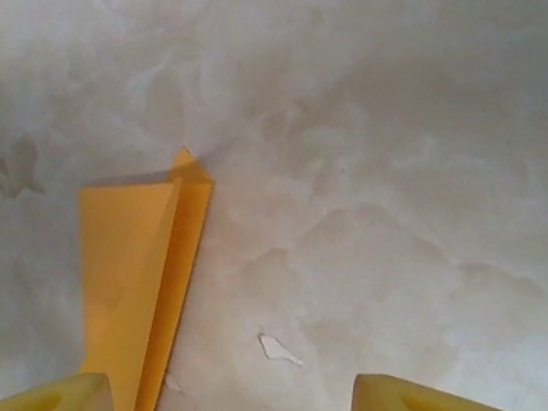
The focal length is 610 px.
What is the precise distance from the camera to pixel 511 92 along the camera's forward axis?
0.137 metres

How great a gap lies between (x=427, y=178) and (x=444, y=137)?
11 mm

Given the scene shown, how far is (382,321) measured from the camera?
0.532 feet

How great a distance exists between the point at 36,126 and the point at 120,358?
0.362 feet

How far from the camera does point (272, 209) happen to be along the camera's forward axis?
0.182 meters

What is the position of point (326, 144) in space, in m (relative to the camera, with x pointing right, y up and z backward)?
(0.014, 0.017, -0.168)

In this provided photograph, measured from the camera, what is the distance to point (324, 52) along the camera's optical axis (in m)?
0.166

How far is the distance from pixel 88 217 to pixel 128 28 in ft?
0.254

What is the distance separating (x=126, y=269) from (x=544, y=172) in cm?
15.1

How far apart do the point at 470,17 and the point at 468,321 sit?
71 millimetres

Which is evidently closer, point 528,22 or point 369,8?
point 528,22

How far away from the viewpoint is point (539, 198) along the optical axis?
13.6 cm

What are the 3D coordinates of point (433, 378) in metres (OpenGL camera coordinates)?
(0.039, -0.043, -0.155)

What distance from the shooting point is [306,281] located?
176 millimetres

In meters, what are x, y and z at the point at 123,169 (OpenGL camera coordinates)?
(-0.057, 0.014, -0.225)

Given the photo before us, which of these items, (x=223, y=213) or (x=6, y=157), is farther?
(x=6, y=157)

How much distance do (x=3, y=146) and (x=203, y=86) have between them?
0.453 ft

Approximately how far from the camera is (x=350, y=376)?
0.170 m

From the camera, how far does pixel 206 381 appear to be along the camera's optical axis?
20.5 cm

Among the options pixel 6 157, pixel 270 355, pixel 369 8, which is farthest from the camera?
pixel 6 157

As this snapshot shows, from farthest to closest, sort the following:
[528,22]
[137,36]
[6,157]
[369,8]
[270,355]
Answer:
[6,157], [137,36], [270,355], [369,8], [528,22]

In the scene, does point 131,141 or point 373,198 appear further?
point 131,141

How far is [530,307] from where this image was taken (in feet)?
0.455
